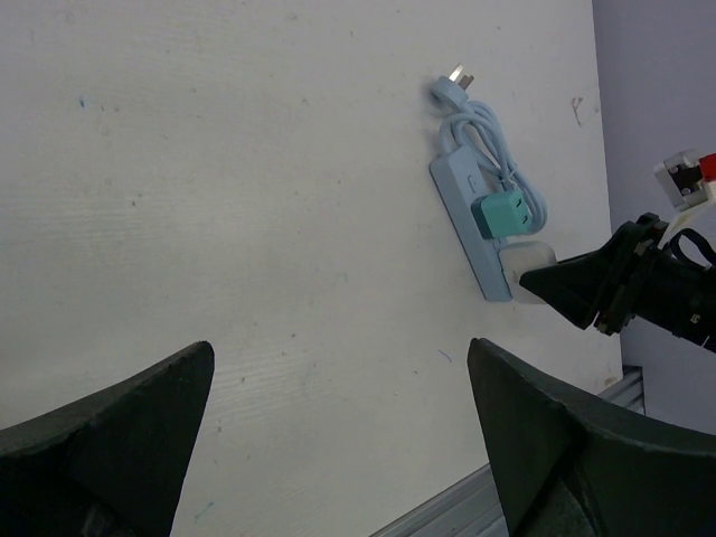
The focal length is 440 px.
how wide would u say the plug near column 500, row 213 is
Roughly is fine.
Roughly 2 inches.
